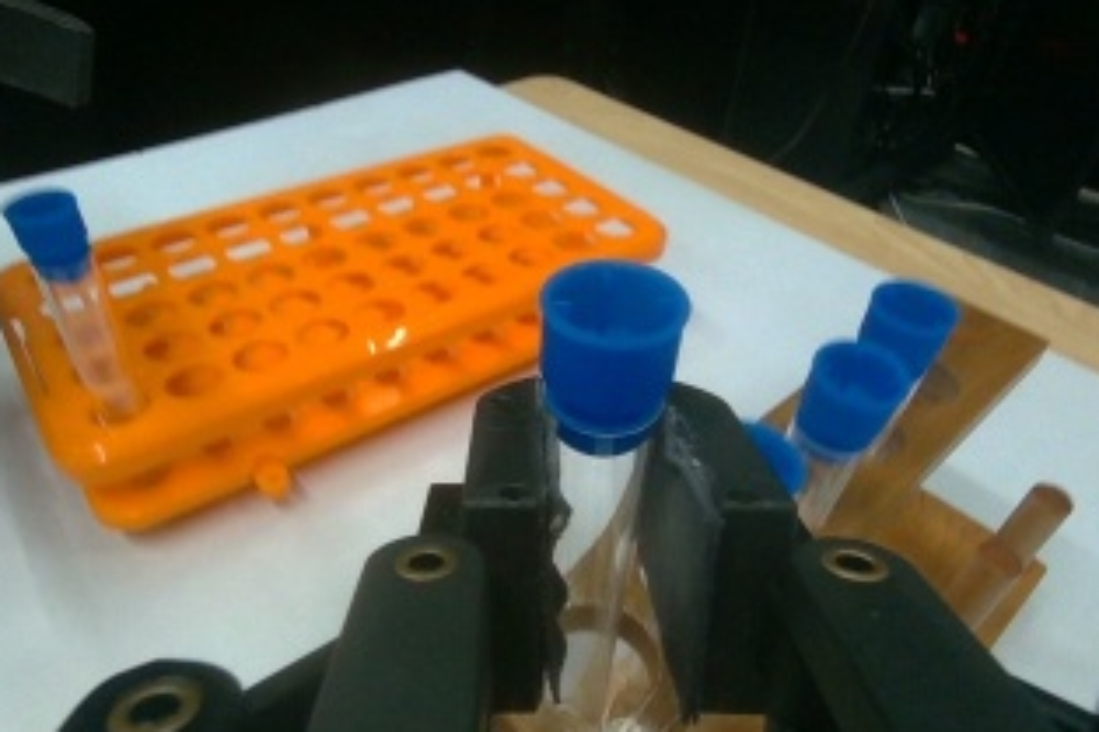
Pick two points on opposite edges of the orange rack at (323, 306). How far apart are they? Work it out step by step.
Physical span ≈ 23.7 cm
Opposite edges: (32, 411), (663, 238)
Span in pixels = √((663 − 32)² + (411 − 238)²) = 654 px
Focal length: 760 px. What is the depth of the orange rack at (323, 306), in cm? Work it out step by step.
Depth = focal length × physical span / span in pixels = 760 × 23.7 / 654 = 27.5 cm
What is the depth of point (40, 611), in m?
0.232
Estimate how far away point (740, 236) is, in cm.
41.7
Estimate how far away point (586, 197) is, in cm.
34.3
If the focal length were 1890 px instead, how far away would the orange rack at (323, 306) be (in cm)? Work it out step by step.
Depth = focal length × physical span / span in pixels = 1890 × 23.7 / 654 = 68.5 cm
